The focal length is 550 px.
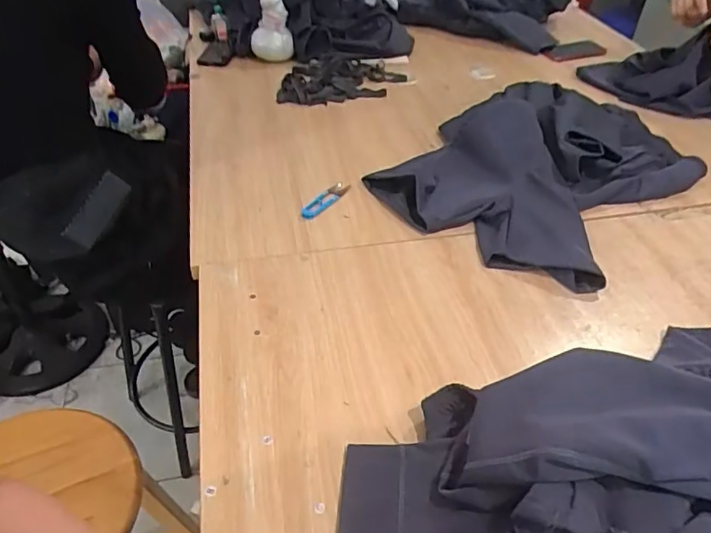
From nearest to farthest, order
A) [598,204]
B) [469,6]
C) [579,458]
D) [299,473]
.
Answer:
1. [579,458]
2. [299,473]
3. [598,204]
4. [469,6]

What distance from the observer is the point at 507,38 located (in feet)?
4.667

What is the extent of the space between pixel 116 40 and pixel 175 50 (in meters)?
0.918

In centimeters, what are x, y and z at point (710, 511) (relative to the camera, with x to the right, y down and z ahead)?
(27.8, 19.2, 43.2)

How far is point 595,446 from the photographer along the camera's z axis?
451mm

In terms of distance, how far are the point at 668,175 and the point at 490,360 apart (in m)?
0.535

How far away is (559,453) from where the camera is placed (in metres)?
0.456

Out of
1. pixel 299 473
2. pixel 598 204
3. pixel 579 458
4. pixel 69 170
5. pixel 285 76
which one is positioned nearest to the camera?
pixel 579 458

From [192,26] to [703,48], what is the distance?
1.174 metres

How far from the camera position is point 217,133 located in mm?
1082

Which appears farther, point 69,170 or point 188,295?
point 188,295

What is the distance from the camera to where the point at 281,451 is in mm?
574

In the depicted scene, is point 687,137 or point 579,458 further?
point 687,137

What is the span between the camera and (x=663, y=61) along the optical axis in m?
1.166

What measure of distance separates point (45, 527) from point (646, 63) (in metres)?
1.315

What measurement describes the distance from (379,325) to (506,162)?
395 mm

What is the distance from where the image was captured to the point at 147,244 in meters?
0.916

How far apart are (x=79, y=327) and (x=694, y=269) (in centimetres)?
154.4

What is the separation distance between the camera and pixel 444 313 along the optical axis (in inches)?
28.88

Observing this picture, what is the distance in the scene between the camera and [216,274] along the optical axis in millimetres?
770

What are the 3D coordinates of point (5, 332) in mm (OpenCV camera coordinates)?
(-963, 182, 1516)

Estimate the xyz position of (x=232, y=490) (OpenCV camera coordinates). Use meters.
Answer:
(-0.122, 0.221, 0.544)

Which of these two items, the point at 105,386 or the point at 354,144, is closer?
the point at 354,144
